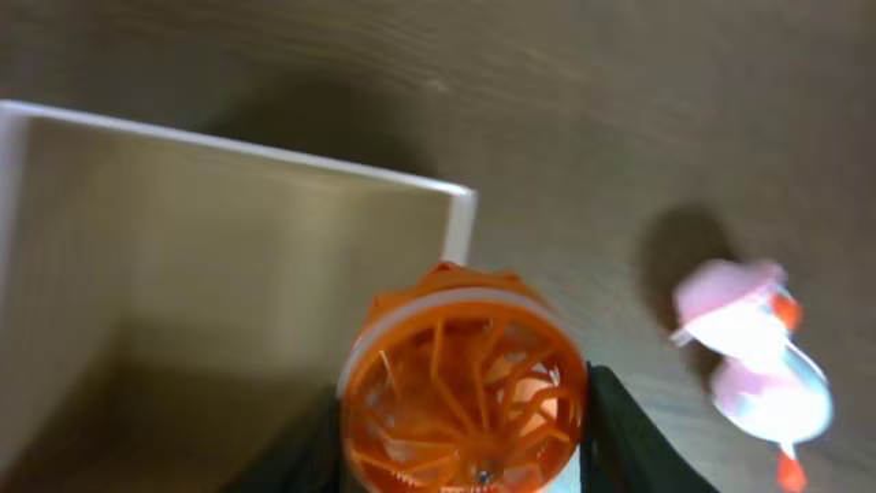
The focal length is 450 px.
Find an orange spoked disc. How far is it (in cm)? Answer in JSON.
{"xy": [463, 384], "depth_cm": 8.3}
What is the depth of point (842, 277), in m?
0.285
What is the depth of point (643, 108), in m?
0.279
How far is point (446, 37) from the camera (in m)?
0.274
